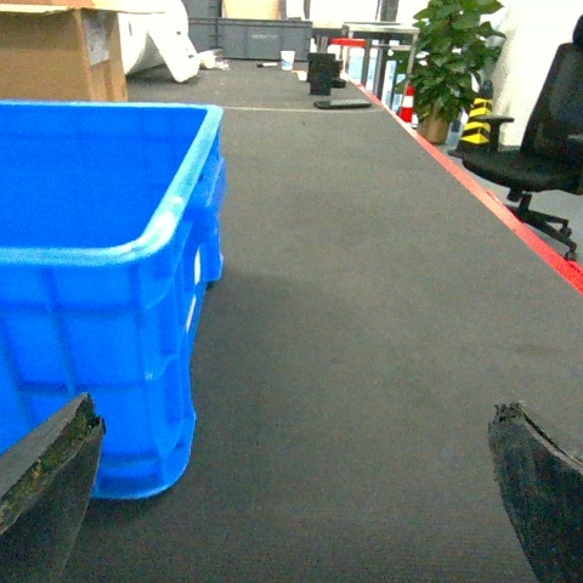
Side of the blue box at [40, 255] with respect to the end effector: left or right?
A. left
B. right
A
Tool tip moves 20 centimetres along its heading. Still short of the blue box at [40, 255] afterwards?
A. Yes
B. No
B
